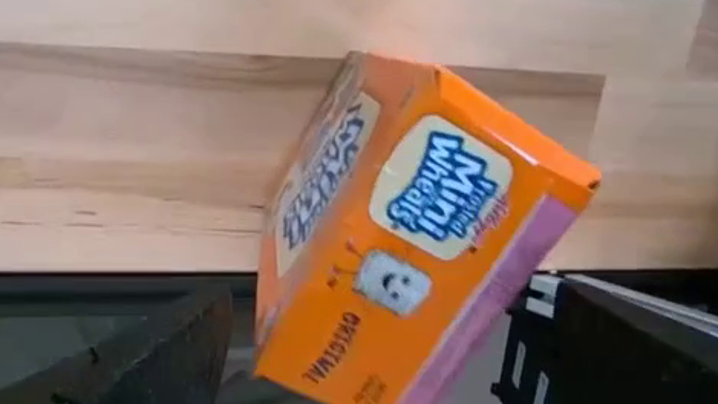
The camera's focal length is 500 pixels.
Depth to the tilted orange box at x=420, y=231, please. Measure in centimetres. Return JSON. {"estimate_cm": 9.4}
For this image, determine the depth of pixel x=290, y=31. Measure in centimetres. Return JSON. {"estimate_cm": 19.6}
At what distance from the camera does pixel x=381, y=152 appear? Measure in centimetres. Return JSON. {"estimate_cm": 9.2}
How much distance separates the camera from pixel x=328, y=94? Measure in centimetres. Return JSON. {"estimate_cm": 19.9}
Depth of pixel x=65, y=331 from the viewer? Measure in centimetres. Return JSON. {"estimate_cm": 22.5}
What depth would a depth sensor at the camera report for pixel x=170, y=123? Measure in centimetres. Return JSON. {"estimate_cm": 20.1}
